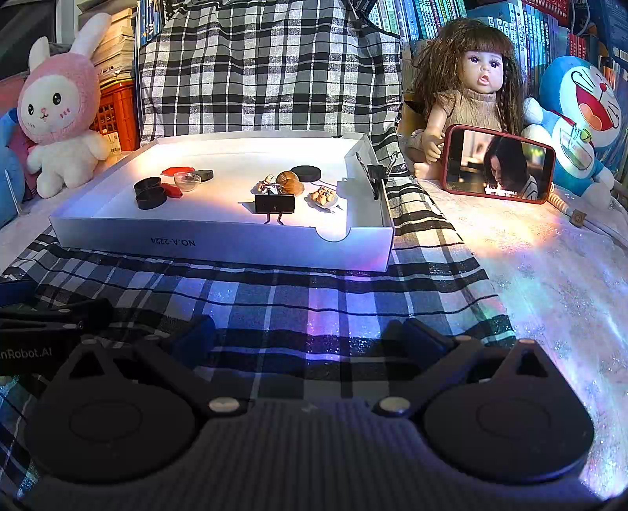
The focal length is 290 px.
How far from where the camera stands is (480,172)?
28.8 centimetres

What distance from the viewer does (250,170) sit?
324mm

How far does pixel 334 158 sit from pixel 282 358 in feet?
0.906

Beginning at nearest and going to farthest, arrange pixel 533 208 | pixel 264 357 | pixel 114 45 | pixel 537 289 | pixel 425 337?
pixel 425 337 < pixel 264 357 < pixel 537 289 < pixel 533 208 < pixel 114 45

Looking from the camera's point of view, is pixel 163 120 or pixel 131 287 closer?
pixel 131 287

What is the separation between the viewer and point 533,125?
0.289 m

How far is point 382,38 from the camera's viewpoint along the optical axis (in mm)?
301

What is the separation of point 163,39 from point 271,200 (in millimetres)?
352

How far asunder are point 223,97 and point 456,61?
1.037ft

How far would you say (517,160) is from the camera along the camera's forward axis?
27.5 cm

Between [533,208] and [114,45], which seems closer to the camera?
[533,208]

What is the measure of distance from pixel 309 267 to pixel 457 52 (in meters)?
0.327

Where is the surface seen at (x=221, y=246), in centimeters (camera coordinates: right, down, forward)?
(-5.8, -0.2, 18.8)

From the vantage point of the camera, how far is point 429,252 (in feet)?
0.674

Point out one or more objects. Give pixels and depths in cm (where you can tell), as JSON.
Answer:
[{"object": "clear dish", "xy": [187, 181]}, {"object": "doll", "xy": [471, 90], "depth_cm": 29.7}, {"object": "red-cased phone", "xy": [499, 167], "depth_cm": 28.2}, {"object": "black binder clip", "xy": [275, 204], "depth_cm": 24.1}, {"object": "blue cat plush", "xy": [581, 114]}, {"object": "pink rabbit plush", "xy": [59, 114]}]

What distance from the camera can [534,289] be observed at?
0.174 meters

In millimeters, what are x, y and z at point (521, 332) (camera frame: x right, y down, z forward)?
(134, 52, 145)

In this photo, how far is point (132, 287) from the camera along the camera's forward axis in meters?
0.174
